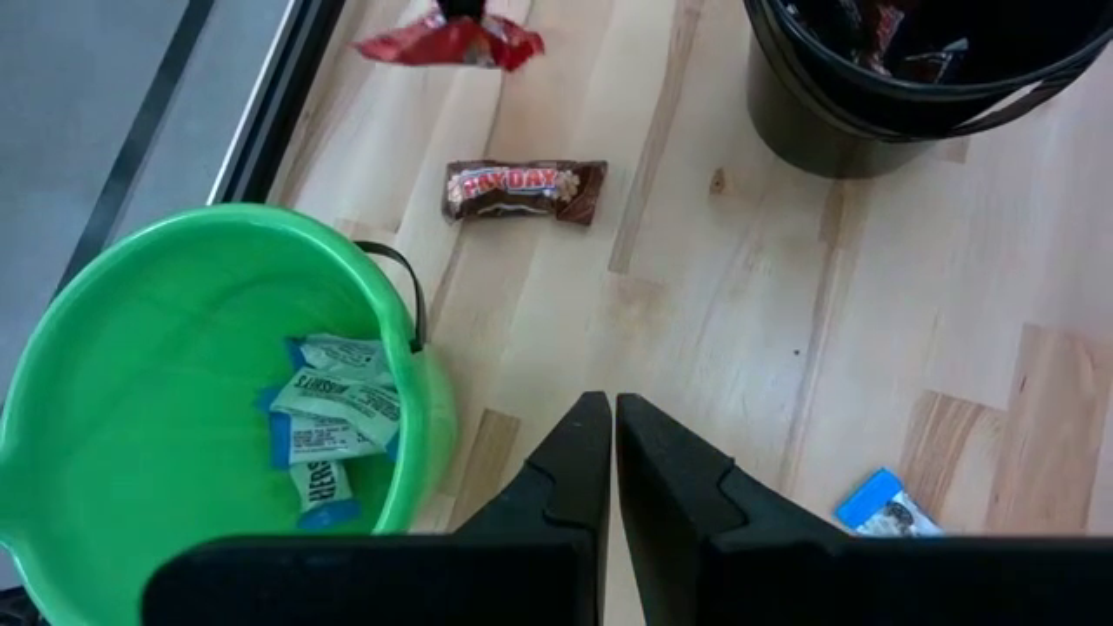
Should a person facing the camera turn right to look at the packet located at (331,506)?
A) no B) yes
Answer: B
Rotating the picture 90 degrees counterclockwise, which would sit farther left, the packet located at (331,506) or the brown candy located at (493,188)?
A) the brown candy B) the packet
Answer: A
